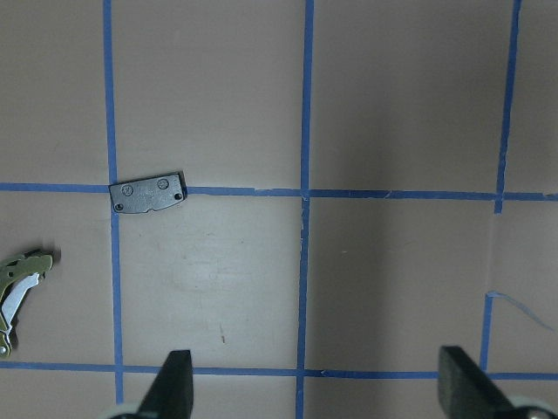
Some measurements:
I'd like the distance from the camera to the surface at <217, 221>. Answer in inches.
The depth is 20.2 inches.
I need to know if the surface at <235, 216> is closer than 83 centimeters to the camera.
Yes
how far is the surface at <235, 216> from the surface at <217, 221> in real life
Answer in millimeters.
Estimated: 24 millimeters.
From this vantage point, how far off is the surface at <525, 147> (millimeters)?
About 498 millimeters from the camera.
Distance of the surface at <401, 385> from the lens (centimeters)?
About 53.9 centimeters from the camera.
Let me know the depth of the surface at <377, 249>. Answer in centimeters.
The depth is 51.5 centimeters.
